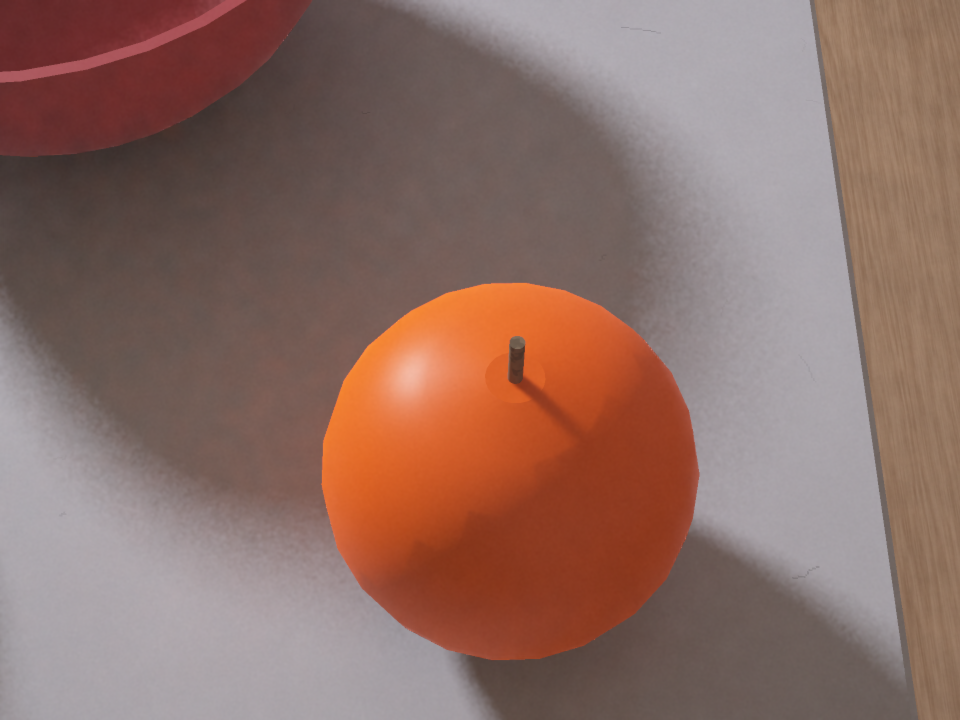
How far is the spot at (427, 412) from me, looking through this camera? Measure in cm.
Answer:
20.1 cm.
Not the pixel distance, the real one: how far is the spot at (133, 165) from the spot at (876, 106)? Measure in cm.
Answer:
140.0 cm.
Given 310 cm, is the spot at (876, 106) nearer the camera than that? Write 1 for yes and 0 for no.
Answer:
1
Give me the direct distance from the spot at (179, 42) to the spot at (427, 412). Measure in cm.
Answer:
10.5 cm.
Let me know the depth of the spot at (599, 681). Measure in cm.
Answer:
23.9 cm.
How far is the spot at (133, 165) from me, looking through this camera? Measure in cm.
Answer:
30.9 cm.
